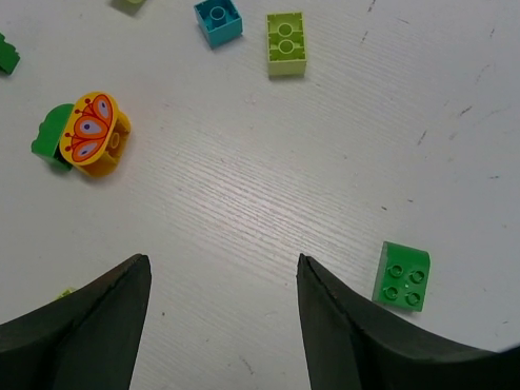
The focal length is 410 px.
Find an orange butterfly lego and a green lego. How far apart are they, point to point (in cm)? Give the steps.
Orange butterfly lego: at (94, 133), depth: about 32.4 cm
Green lego: at (403, 274), depth: about 29.7 cm
Offset in the image plane: about 25.7 cm
Depth offset = 32.4 - 29.7 = 2.7 cm
Straight-line distance = sqrt(offset in the image plane^2 + depth offset^2) = sqrt(25.7^2 + 2.7^2) = 25.8 cm
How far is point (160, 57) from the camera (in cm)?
37.0
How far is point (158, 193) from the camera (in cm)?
34.3
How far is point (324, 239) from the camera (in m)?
0.325
